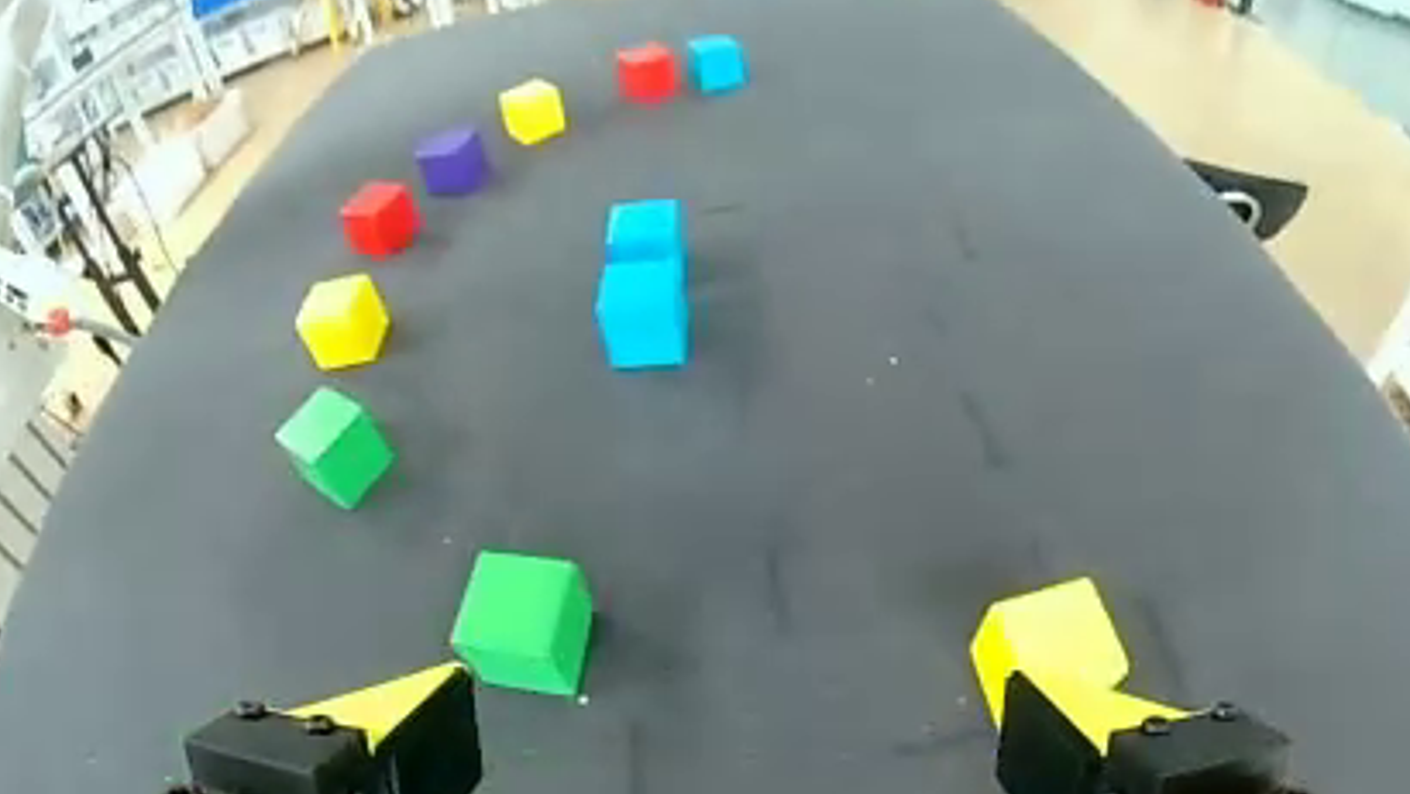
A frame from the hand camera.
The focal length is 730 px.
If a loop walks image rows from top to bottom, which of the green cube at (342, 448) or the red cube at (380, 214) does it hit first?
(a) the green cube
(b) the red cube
b
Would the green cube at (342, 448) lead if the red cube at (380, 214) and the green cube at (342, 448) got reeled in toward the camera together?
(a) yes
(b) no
a
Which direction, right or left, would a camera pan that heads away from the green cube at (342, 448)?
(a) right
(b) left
a
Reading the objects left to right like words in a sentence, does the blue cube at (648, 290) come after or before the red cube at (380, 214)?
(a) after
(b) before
a
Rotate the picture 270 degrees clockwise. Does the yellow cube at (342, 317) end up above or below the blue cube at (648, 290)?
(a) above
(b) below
b
